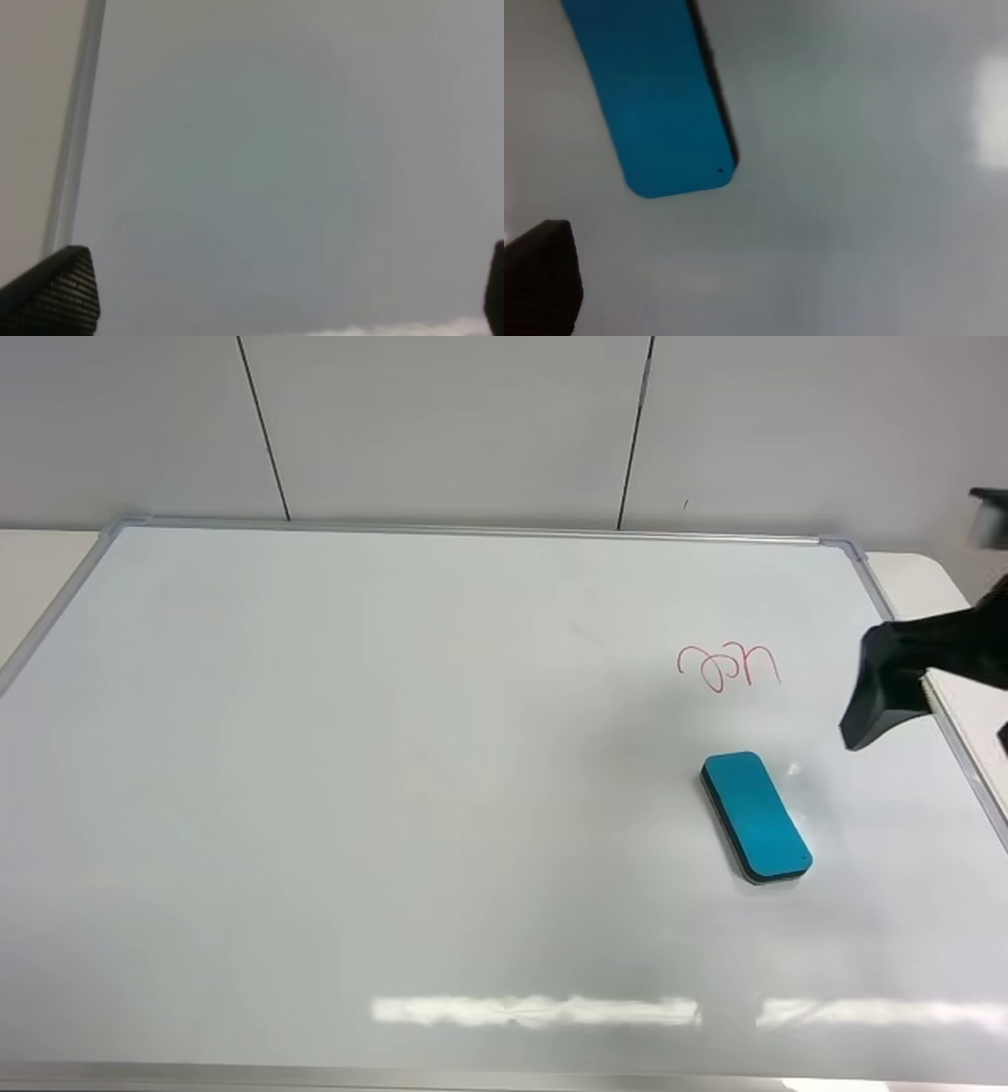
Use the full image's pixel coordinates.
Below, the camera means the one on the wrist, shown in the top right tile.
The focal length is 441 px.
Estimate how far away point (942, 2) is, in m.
0.215
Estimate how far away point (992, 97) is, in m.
0.230
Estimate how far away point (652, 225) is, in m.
0.267
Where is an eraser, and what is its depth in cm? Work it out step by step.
Pixel: (644, 64)
Opposite edges: (594, 82), (708, 47)
Apparent span = √((708 − 594)² + (82 − 47)²) = 119 px
Physical span ≈ 6.4 cm
Depth = focal length × physical span / apparent span = 441 × 6.4 / 119 = 23.7 cm
